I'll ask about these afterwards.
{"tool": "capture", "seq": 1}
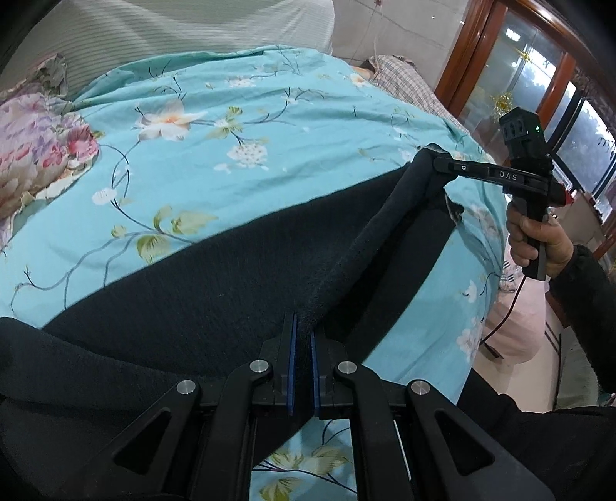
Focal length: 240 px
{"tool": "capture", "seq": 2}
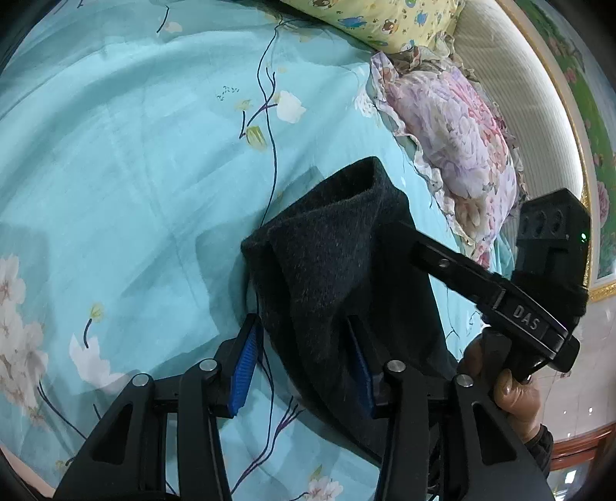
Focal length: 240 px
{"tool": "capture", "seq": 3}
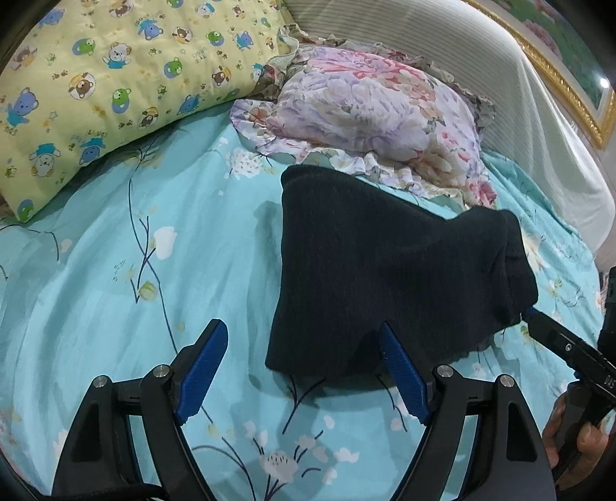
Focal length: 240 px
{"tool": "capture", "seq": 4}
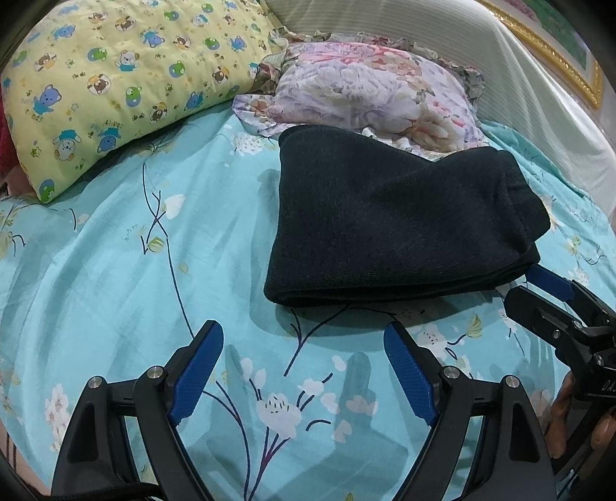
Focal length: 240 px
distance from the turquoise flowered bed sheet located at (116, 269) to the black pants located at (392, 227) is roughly 20.7 centimeters
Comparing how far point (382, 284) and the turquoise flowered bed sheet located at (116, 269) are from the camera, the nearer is point (382, 284).
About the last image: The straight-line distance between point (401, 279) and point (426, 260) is 2.0 centimeters.
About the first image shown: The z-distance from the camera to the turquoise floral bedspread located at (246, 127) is 30.1 centimeters.
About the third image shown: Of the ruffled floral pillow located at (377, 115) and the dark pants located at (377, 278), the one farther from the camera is the ruffled floral pillow.
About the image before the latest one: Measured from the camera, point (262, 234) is 21.6 centimeters away.
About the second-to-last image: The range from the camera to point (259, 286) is 18.7 centimeters.
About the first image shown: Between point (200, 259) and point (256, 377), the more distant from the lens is point (200, 259).
